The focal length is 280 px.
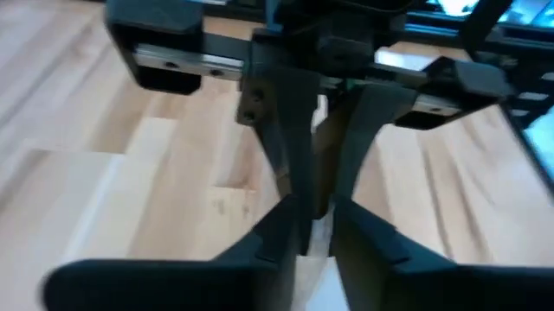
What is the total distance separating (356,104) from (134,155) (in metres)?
0.236

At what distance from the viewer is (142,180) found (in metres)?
0.261

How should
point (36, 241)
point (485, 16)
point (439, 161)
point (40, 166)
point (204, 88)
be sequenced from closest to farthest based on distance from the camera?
point (36, 241) → point (40, 166) → point (439, 161) → point (204, 88) → point (485, 16)

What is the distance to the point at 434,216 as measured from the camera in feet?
0.888

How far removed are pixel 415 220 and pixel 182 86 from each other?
0.237 m

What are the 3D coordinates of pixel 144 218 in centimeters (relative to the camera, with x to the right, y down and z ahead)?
(-11.6, 5.2, 24.0)

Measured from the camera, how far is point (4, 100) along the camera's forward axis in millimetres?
299

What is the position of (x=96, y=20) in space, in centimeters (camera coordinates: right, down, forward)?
(-26.6, -20.1, 40.3)

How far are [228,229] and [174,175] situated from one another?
0.251 ft

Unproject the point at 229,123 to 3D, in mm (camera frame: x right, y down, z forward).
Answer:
(-56, -40, 315)

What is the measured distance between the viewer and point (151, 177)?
264mm

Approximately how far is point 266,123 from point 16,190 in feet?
0.812

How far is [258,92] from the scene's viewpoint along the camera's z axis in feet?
0.397

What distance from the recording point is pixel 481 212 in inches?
10.97

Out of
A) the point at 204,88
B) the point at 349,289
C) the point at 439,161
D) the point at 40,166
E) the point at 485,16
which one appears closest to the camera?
the point at 349,289

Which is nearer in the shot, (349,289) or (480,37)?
(349,289)

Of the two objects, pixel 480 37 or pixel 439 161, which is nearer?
pixel 439 161

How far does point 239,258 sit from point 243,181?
0.216 meters

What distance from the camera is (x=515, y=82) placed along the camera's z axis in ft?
1.604

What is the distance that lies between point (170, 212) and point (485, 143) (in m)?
0.362

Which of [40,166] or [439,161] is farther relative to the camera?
[439,161]

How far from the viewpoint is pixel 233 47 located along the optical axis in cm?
12.9

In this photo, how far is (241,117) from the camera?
0.472ft
